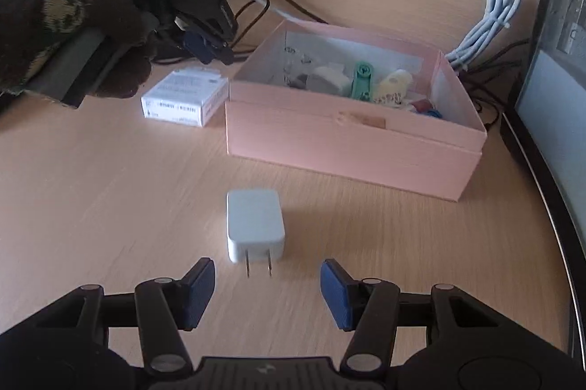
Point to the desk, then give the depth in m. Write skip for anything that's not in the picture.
[61, 220], 0.226 meters

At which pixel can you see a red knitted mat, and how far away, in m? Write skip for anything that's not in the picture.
skip

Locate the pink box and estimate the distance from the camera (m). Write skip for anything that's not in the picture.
[350, 140], 0.239 meters

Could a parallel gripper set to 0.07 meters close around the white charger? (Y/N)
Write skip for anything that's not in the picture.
Y

